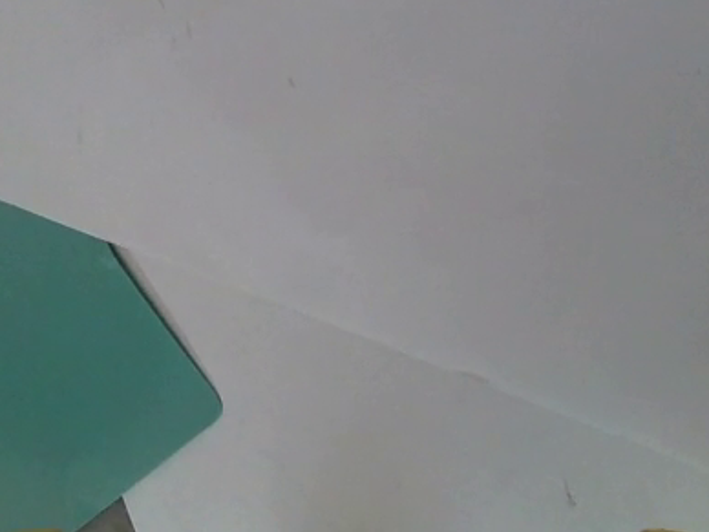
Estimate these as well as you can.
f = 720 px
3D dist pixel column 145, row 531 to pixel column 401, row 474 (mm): 103
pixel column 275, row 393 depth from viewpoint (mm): 163
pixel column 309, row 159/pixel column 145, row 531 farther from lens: pixel column 145, row 531
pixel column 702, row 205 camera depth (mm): 102
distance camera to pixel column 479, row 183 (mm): 120
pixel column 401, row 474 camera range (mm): 149
